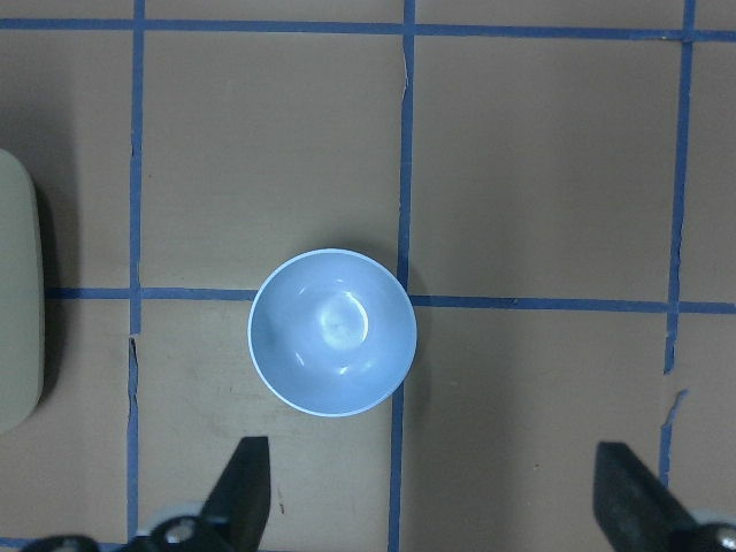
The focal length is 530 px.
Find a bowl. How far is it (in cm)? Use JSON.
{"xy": [330, 322], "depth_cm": 48.5}
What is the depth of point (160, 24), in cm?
47.8
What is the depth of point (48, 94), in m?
0.485
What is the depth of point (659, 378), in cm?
47.7
